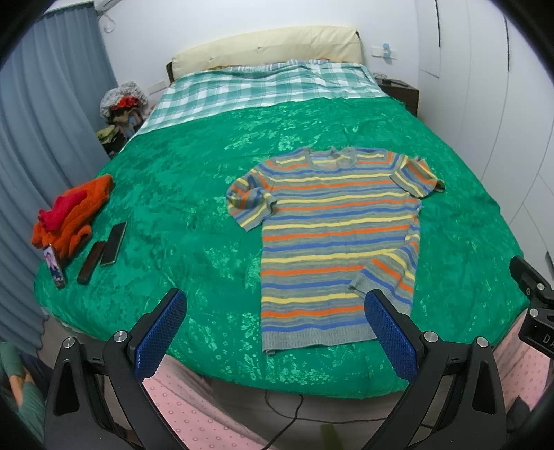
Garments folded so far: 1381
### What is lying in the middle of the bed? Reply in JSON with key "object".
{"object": "striped sweater"}

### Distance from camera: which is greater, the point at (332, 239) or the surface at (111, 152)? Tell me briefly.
The surface at (111, 152), by depth.

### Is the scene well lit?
Yes, bright and even.

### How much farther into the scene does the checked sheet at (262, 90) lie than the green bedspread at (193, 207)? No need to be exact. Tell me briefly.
24 inches.

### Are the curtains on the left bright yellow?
No, they're blue-grey.

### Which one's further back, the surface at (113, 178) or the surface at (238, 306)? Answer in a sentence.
The surface at (113, 178) is farther.

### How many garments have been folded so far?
So far, 1381 garments have been folded.

